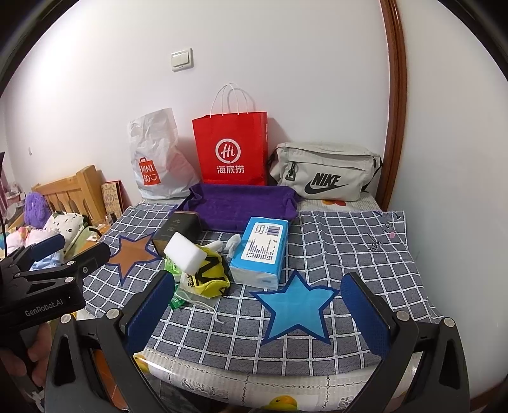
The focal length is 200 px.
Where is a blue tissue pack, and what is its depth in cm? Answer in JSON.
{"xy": [256, 263], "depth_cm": 34.7}
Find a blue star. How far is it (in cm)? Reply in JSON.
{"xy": [297, 306], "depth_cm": 32.1}
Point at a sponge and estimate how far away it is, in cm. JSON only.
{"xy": [187, 255], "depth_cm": 31.6}
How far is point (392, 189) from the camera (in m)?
0.67
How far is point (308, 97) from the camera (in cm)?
58.1
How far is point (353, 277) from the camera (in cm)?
9.5
